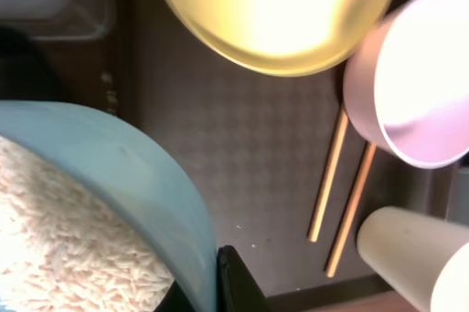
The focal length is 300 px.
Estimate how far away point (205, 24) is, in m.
0.203
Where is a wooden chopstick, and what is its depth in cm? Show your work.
Location: (343, 119)
Edges: (312, 240), (345, 111)
Apparent size = sqrt((345 - 312)**2 + (240 - 111)**2) = 133 px
Real size ~ 11.3 cm
Depth = focal length * real size / apparent size = 300 * 11.3 / 133 = 25.5 cm
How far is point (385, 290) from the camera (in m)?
0.291
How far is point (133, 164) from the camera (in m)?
0.076
